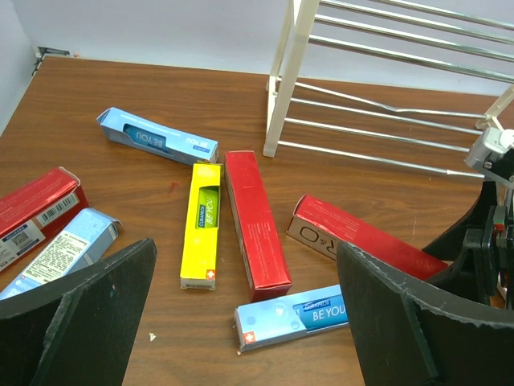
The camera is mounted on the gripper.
If you use the red toothpaste box located at (320, 224) as a reference, is the blue box located at (124, 128) on the left or the right in the photo?
=> Left
quick one: does the blue box located at (124, 128) move right or left to get to the yellow box located at (202, 223)?
=> Right
To head to the blue box located at (124, 128), should the yellow box located at (202, 223) move down or up in the image?
=> Up
